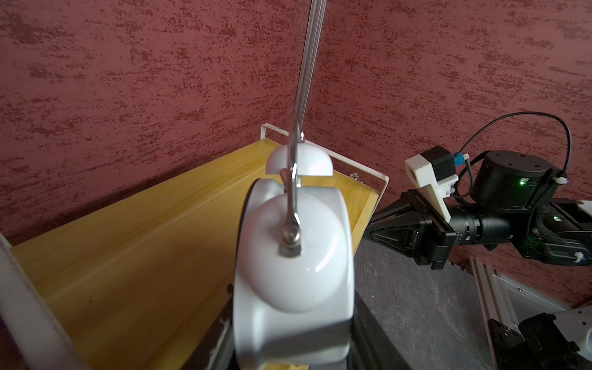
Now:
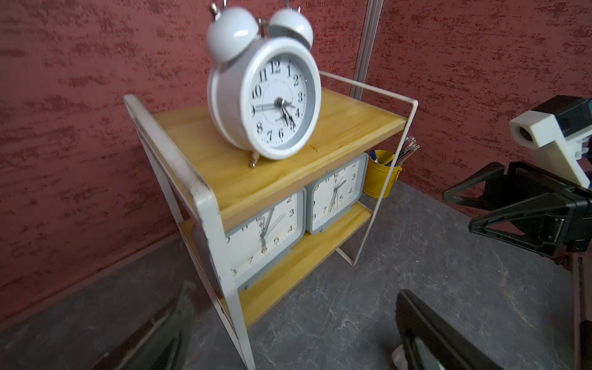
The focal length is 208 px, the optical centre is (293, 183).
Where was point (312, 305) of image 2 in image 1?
out of view
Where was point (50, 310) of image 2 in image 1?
out of view
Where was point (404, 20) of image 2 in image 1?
[338, 62]
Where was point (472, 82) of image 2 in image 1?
[397, 124]
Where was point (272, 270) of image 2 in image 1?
out of view
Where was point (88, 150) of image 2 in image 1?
out of view
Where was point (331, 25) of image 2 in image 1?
[274, 60]
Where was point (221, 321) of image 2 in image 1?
out of view
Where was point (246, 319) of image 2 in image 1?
out of view
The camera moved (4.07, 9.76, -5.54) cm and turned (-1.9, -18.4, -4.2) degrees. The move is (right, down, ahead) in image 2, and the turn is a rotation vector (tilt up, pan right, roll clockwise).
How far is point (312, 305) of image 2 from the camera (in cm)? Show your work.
Match in image 1: out of view, so can't triangulate
Depth by eye ≈ 42.0 cm
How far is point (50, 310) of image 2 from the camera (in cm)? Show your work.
Match in image 1: out of view, so can't triangulate
Depth by eye ≈ 38.5 cm
